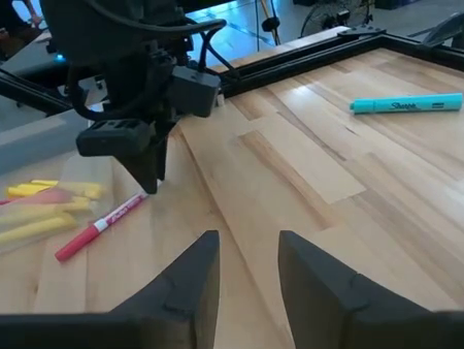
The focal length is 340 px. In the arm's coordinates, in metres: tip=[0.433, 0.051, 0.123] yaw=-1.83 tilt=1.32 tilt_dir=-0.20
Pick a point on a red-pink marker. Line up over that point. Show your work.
Red-pink marker: at (102, 227)
Going straight down, the gripper lands: below the image
Error right in the image ~ -0.166 m
Error up in the image ~ 0.181 m
Image right, in the arm's axes = (cos(yaw), sin(yaw)) = (cos(-1.83), sin(-1.83)) = (-0.256, -0.967)
Image up, in the arm's axes = (-sin(yaw), cos(yaw)) = (0.967, -0.256)
Move = error right * image right + error up * image up = -0.166 * (-0.256, -0.967) + 0.181 * (0.967, -0.256) = (0.218, 0.114) m
New position = tip + move = (0.433, 0.051) + (0.218, 0.114) = (0.651, 0.165) m
Distance to move = sqrt(0.218**2 + 0.114**2) = 0.246 m
Lined up before moving (within 0.02 m)? 0.246 >= 0.02, so no
